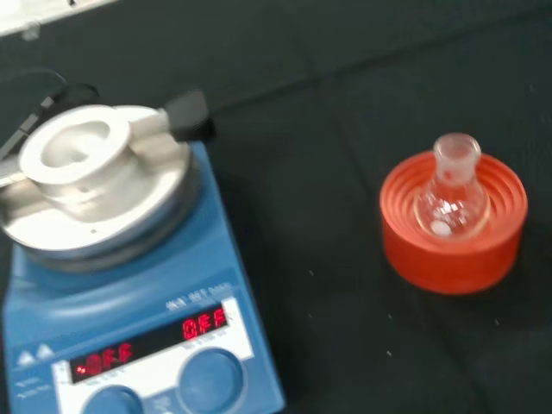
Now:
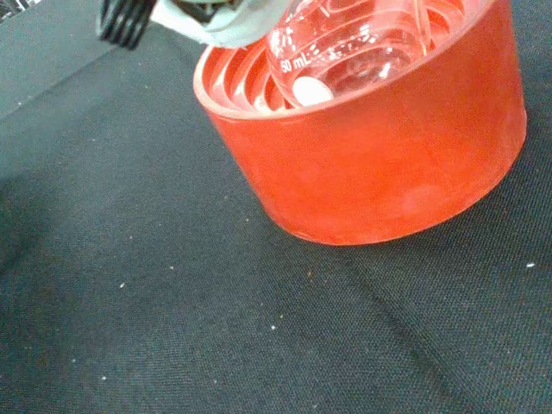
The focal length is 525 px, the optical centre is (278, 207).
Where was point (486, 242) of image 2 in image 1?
[483, 307]
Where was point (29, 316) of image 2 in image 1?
[264, 273]
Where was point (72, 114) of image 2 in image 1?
[256, 133]
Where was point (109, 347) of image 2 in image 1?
[312, 302]
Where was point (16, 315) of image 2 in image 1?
[256, 270]
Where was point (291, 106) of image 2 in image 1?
[419, 223]
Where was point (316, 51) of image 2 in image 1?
[440, 211]
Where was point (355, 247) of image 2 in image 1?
[429, 291]
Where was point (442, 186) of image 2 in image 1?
[473, 282]
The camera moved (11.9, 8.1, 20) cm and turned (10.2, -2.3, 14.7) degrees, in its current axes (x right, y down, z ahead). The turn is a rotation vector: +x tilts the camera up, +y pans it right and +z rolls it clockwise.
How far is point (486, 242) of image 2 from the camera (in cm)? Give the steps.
Same point in image 1: (483, 307)
Lens distortion: small
Corrected for the turn = (483, 307) rotated by (-10.2, 2.3, -14.7) degrees = (549, 347)
Shift in y = 347 - 242 = 105 px
Pixels from centre = 347 - 207 = 140 px
Depth = (focal length * move down - pixels from centre * move ahead) / shift = (525 * 8.1 - 140 * 20) / 105 = (4252.5 - 2800) / 105 = 1452.5 / 105 = 13.8 cm
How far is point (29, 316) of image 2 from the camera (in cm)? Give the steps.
Same point in image 1: (264, 273)
Lens distortion: small
Corrected for the turn = (264, 273) rotated by (-10.2, 2.3, -14.7) degrees = (315, 369)
Shift in x = 315 - 29 = 286 px
Pixels from centre = 315 - 278 = 37 px
Depth = (focal length * move right - pixels from centre * move ahead) / shift = (525 * 11.9 - 37 * 20) / 286 = (6247.5 - 740) / 286 = 5507.5 / 286 = 19.3 cm
